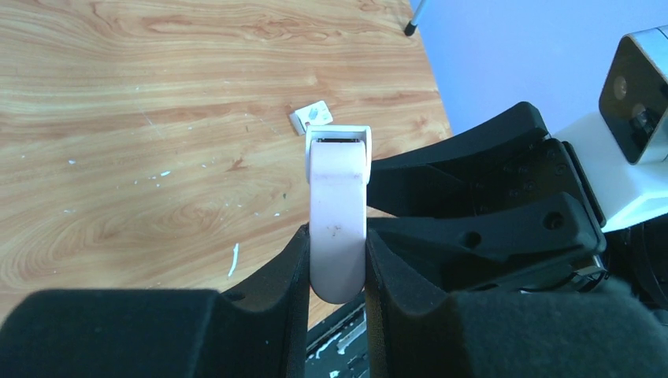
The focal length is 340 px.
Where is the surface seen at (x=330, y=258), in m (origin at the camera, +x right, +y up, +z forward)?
(-0.004, -0.025, 0.127)

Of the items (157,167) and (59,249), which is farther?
(157,167)

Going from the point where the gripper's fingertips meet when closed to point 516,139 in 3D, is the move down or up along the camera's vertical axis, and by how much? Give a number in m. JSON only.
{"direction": "up", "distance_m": 0.044}

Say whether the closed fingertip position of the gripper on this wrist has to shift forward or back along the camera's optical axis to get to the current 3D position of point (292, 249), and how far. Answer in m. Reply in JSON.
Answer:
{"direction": "back", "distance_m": 0.035}

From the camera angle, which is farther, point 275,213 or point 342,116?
point 342,116

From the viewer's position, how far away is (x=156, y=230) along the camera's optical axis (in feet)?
0.99

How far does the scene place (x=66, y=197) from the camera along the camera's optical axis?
10.40 inches

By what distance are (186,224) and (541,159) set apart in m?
0.29

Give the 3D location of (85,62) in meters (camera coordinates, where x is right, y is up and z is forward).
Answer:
(-0.220, 0.112, 0.290)

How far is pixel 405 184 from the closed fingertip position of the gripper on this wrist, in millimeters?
60

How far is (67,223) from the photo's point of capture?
0.856 ft

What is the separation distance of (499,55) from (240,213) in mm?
591

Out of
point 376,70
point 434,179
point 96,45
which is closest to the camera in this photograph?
point 434,179

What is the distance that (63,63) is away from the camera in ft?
0.92

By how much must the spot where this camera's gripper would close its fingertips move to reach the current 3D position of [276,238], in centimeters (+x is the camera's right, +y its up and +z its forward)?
(-7.1, -3.3, 23.6)

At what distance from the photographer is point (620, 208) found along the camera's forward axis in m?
0.14

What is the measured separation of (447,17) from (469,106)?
0.19m

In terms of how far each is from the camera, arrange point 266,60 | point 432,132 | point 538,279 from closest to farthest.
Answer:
point 538,279 → point 266,60 → point 432,132

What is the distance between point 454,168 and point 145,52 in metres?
0.31

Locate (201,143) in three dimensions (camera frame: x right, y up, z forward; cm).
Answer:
(-14.2, 5.0, 34.7)

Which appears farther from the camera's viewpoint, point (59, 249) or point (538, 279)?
point (59, 249)

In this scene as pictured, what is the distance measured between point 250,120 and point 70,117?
0.547 feet

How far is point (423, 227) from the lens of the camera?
15.8 cm

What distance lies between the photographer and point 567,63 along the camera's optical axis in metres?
0.59

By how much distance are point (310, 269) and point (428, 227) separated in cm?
6.2

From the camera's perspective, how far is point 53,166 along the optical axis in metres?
0.26

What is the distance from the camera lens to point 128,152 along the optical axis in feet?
0.98
